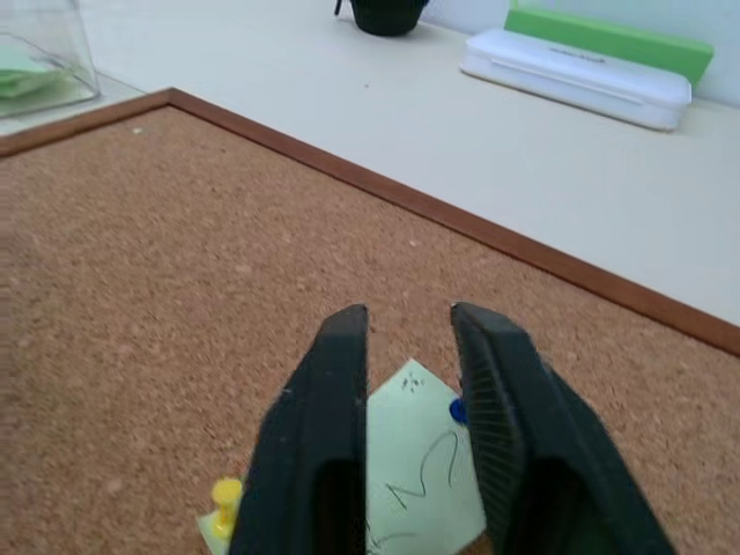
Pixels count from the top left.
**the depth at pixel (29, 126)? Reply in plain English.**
Around 25.7cm.

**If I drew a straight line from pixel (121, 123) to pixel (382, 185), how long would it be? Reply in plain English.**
~15.6cm

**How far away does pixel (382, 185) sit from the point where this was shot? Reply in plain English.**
That's 23.3cm.

